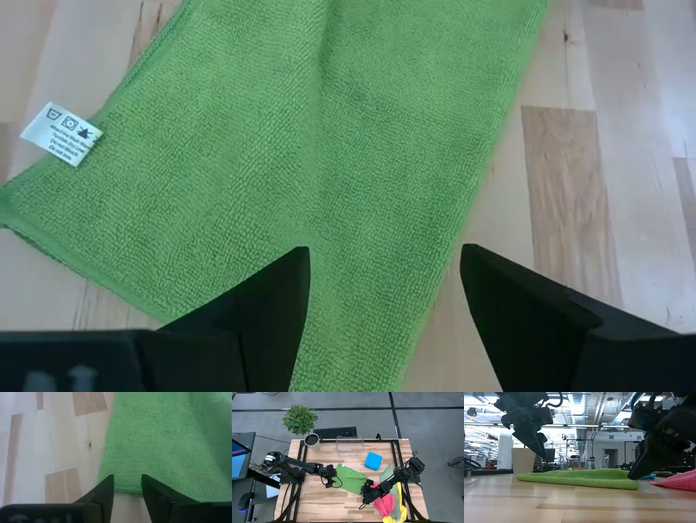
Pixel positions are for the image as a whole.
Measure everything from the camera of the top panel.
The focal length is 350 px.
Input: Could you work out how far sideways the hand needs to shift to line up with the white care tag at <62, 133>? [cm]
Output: That's 15.2 centimeters to the left.
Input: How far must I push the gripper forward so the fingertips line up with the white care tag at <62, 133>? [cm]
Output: 7.4 centimeters forward.
